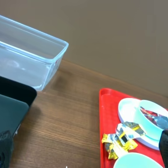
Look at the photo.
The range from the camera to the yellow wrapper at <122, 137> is 30.2 cm.
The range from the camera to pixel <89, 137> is 32.4 cm.
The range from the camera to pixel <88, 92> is 47.1 cm.
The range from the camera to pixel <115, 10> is 51.4 cm.
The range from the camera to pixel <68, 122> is 33.9 cm.
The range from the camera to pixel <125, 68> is 62.0 cm.
